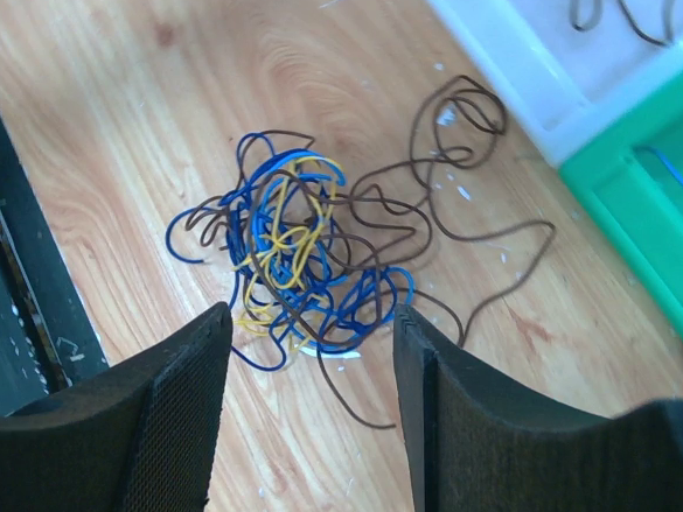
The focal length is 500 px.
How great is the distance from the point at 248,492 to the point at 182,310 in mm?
100

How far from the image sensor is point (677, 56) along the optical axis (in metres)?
0.18

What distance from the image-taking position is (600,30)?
0.25 m

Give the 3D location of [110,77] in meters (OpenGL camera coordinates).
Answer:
(-0.139, 0.107, -0.297)

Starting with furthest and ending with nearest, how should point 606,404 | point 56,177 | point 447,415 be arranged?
point 56,177 > point 606,404 > point 447,415

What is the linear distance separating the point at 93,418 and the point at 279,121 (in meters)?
0.23

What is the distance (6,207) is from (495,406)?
1.081ft

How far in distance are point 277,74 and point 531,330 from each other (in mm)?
192

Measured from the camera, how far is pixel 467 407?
7.5cm

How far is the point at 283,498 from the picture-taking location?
251mm

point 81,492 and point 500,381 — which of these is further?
point 500,381

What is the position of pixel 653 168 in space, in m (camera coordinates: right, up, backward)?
(0.149, 0.042, -0.240)

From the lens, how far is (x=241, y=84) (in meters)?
0.28

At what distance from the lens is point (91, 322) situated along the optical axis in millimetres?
278

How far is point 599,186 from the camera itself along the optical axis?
0.694 feet

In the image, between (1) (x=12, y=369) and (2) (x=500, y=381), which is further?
(1) (x=12, y=369)

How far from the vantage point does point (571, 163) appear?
0.22 m

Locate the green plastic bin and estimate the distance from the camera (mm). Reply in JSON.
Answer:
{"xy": [650, 266], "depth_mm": 207}
